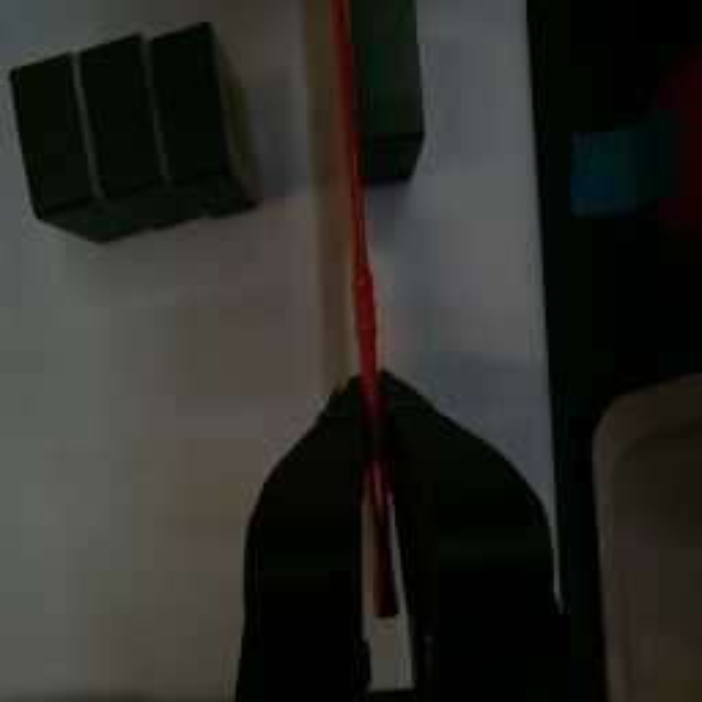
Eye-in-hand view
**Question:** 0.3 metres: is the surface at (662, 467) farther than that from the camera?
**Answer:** no

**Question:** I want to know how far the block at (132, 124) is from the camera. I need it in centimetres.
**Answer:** 13 centimetres, roughly.

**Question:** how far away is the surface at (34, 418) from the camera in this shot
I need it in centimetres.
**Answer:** It's 17 centimetres away.

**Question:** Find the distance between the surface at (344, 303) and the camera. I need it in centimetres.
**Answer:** Estimated at 17 centimetres.

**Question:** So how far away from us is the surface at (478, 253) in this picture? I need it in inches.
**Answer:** I'd say 7 inches.

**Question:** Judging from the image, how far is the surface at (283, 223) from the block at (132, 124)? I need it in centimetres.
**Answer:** approx 6 centimetres

